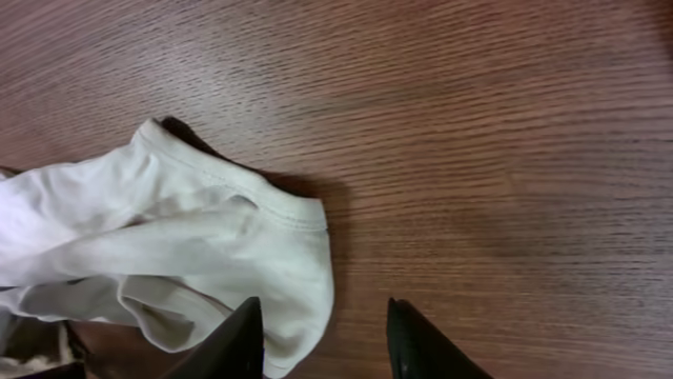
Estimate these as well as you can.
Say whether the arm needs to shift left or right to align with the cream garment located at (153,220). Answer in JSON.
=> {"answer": "left"}
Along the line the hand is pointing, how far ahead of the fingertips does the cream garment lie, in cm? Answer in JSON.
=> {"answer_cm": 10.7}
